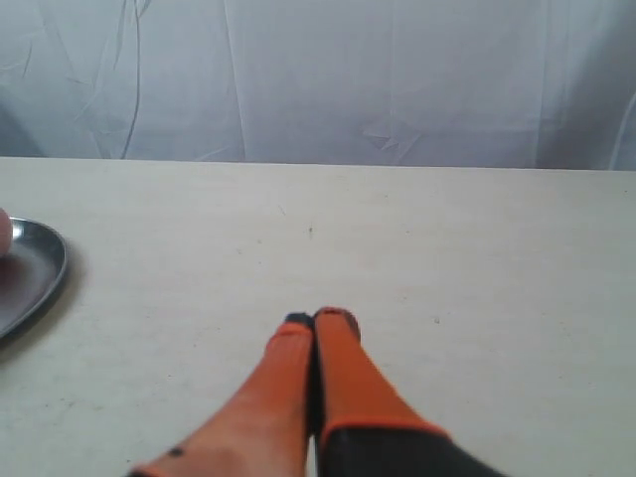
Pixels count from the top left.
**The plate at (35, 273) from the spot at (534, 143), distance? Use a full sentence.**
As the crow flies, the plate at (35, 273) to the spot at (534, 143) is 66.9 cm.

**When you look at this picture and think about how far things are from the camera, which would you say is nearer, the plate at (35, 273) or the spot at (327, 398)? Use a full sentence.**
In the depth comparison of the plate at (35, 273) and the spot at (327, 398), the closer one is the spot at (327, 398).

**Tell me the distance from the camera to the spot at (468, 155). Use a full sentence.**
Seen from the camera, the spot at (468, 155) lies at a depth of 76.4 cm.

**What's the camera's distance to the spot at (39, 235)? Use a full sentence.**
From the lens, the spot at (39, 235) is about 52.2 cm away.

**What distance separates the spot at (534, 143) from the camera? Use a full sentence.**
From the lens, the spot at (534, 143) is about 73.3 cm away.

**Camera-to-spot at (524, 54) range? Use a full sentence.**
Seen from the camera, the spot at (524, 54) lies at a depth of 67.5 cm.

**How far away from the viewer does the spot at (178, 22) sit? Use a full sentence.**
The z-distance from the camera to the spot at (178, 22) is 76.1 cm.

